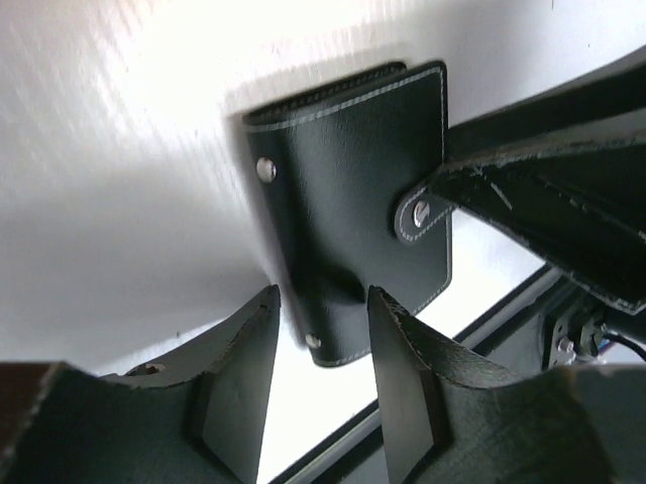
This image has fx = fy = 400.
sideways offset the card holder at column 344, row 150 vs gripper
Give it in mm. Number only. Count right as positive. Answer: 8
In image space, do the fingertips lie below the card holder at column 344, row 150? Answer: yes
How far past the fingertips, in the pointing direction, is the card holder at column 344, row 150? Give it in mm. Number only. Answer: 22
